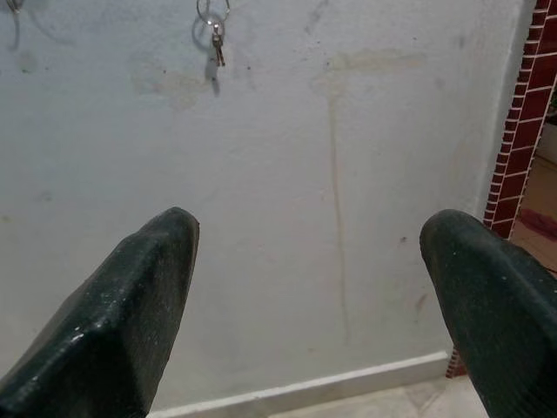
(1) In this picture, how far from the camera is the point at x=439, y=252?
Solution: 3.6 inches
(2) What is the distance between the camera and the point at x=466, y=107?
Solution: 23.4 inches
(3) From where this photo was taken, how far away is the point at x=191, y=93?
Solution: 20.3 inches
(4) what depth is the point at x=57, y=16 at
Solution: 17.7 inches
